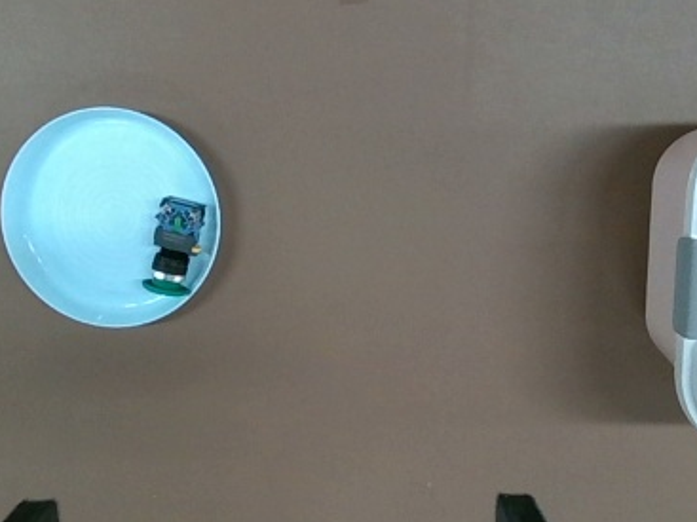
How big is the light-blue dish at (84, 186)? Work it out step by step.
Actual span ≈ 18.2 cm
Opposite edges: (0, 218), (219, 218)
Span in pixels = 219 - 0 = 219 px
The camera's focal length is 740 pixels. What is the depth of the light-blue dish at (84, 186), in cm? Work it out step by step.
Depth = focal length · actual span / span in pixels = 740 · 18.2 / 219 = 61.5 cm
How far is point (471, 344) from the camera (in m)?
0.626
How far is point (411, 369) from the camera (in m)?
0.632
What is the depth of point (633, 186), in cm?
59.8
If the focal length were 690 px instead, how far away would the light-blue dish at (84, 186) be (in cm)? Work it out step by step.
Depth = focal length · actual span / span in pixels = 690 · 18.2 / 219 = 57.3 cm
